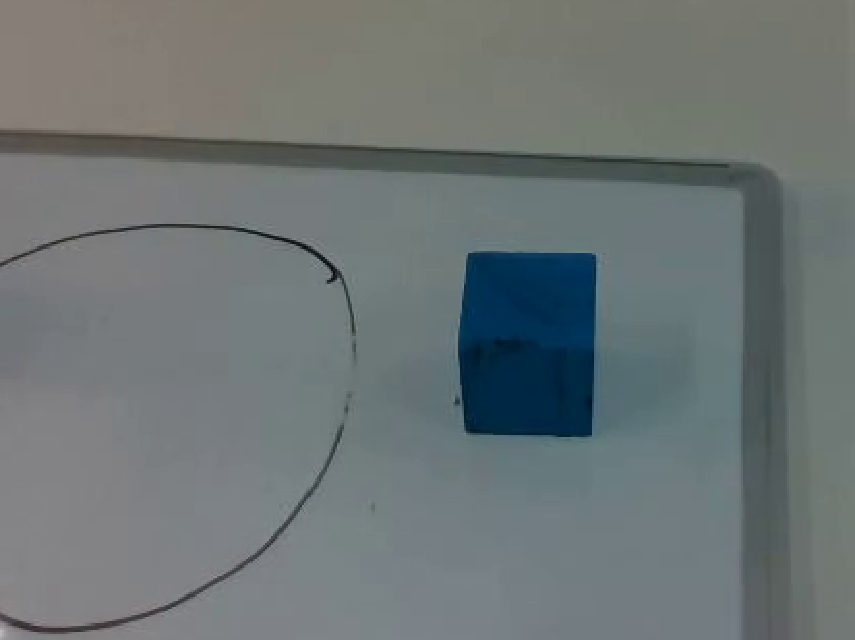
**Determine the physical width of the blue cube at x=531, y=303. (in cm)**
4.7 cm

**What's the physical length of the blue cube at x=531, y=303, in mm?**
67 mm

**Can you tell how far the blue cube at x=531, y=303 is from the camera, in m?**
0.450 m

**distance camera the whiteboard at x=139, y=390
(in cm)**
49.3 cm

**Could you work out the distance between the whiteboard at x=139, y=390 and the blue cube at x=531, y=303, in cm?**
16.2 cm

